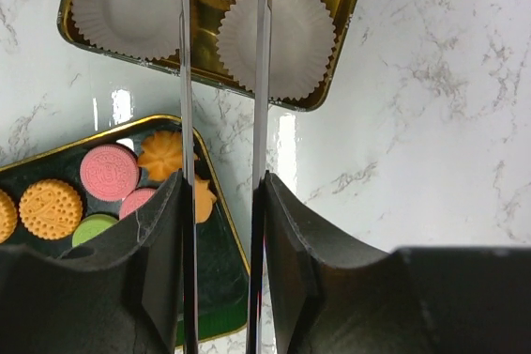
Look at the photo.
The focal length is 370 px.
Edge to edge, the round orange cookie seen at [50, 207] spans 49 millimetres.
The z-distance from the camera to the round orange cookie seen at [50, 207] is 280 millimetres.
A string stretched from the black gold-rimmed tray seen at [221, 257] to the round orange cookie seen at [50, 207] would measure 140 millimetres.
